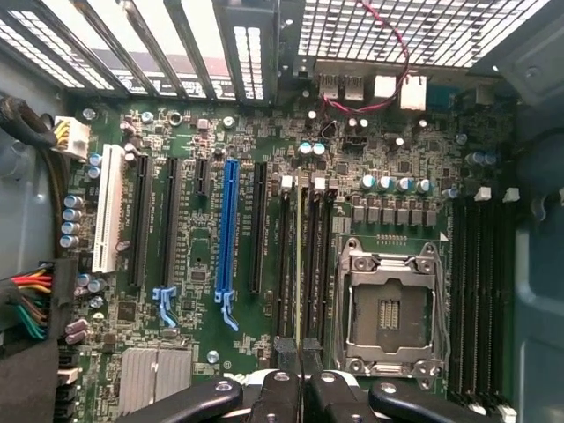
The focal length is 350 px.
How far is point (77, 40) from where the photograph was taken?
17.7cm

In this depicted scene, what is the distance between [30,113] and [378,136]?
0.734ft

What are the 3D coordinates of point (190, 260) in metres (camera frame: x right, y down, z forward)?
(-0.063, 0.031, 0.243)

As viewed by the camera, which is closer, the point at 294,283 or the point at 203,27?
the point at 203,27

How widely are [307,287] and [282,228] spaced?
4.4 cm

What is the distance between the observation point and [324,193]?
0.24 meters

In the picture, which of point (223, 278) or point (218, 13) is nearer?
point (218, 13)

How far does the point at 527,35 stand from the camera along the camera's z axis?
17.9 centimetres

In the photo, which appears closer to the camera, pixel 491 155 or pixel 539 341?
pixel 539 341

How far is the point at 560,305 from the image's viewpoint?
0.21 m

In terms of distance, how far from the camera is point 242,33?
0.16 meters

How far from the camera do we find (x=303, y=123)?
25.2 cm

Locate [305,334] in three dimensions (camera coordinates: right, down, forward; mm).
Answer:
(17, 82, 238)

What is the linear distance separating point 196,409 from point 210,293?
16.8 centimetres

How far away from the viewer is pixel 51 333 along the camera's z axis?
8.48 inches

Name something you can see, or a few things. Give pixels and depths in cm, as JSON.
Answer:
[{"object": "empty metal-framed processor socket", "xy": [388, 309], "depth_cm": 24.3}, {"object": "ribbed silver heatsink", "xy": [155, 380], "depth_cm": 23.0}]

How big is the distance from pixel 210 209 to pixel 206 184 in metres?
0.02

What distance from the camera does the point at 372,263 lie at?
0.24 meters
